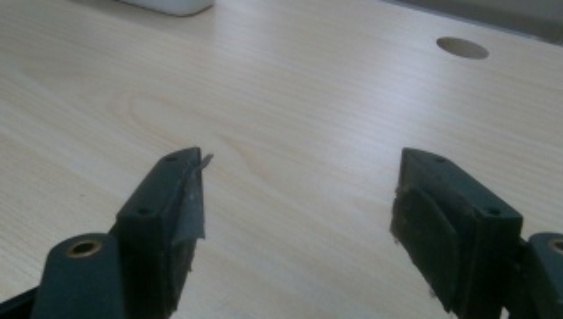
**Question:** is the spot at pixel (57, 0) more distant from the lens than the spot at pixel (328, 265)
A: Yes
B: No
**Answer:** A

**Question:** camera to the spot at pixel (28, 253) distance pls
A: 15.4cm
B: 28.4cm
**Answer:** A

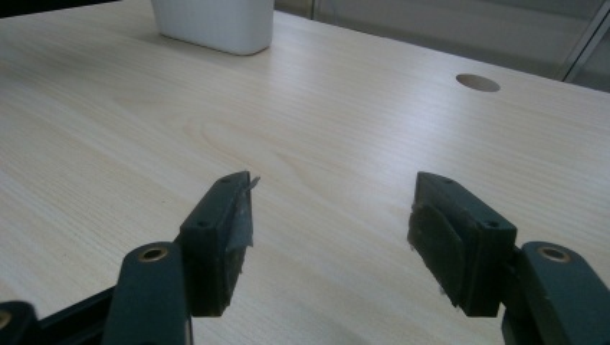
**Question:** is the spot at pixel (400, 74) more distant from the lens than the spot at pixel (206, 117)
A: Yes
B: No
**Answer:** A

**Question:** camera to the spot at pixel (404, 210) distance pls
A: 49.4cm
B: 19.3cm
C: 12.1cm
D: 30.9cm
**Answer:** B

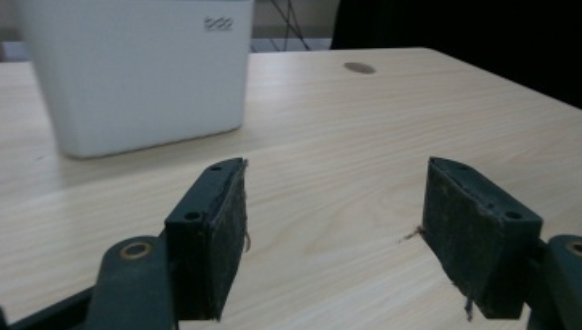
**Question:** is the spot at pixel (325, 137) more distant from the lens than the spot at pixel (367, 311)
A: No
B: Yes
**Answer:** B

**Question:** camera to the spot at pixel (127, 71) distance pls
A: 5.0cm
B: 49.8cm
C: 10.8cm
D: 23.1cm
**Answer:** D

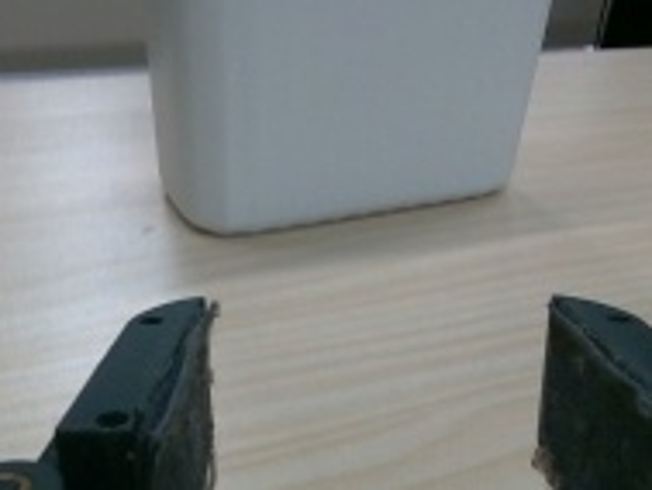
**Question:** is the spot at pixel (301, 408) more distant from the lens than the spot at pixel (136, 439)
A: No
B: Yes
**Answer:** B

**Question:** camera to the spot at pixel (346, 98) distance pls
A: 26.2cm
B: 37.4cm
C: 53.6cm
D: 18.3cm
**Answer:** A

